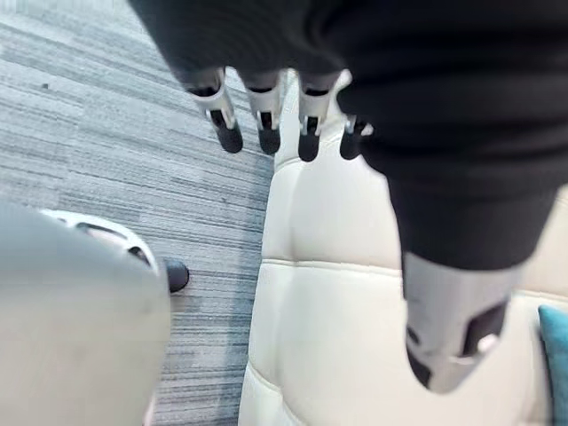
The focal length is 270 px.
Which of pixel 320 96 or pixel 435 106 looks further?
pixel 320 96

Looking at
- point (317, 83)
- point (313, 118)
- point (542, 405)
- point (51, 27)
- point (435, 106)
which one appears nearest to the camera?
point (435, 106)

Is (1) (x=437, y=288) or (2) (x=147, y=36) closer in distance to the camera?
(1) (x=437, y=288)

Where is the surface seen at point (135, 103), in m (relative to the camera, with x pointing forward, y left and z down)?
(0.541, 0.312, -0.237)

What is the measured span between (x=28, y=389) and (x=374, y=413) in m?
0.290

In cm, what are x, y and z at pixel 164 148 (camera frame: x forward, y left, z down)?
(55.5, 26.0, -15.0)

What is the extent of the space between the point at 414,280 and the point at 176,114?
62.7cm

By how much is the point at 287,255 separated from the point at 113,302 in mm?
320

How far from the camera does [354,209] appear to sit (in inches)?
14.08

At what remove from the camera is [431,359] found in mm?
79

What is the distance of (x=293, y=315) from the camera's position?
0.417 meters

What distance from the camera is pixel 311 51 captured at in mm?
63

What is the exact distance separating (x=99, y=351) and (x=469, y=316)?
19.4cm

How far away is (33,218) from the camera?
5.80 inches

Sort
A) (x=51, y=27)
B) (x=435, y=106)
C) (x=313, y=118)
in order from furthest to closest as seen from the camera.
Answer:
(x=51, y=27)
(x=313, y=118)
(x=435, y=106)

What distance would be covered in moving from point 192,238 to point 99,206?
0.170m

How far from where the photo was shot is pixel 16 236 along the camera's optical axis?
0.437ft

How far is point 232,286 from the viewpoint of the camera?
581 mm

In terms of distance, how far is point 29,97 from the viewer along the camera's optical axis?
18.42 inches

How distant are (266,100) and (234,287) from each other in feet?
1.658

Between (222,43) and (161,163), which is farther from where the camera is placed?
(161,163)

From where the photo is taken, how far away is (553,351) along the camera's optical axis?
34.8 centimetres

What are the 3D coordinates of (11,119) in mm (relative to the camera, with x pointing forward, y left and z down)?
(453, 477, -174)
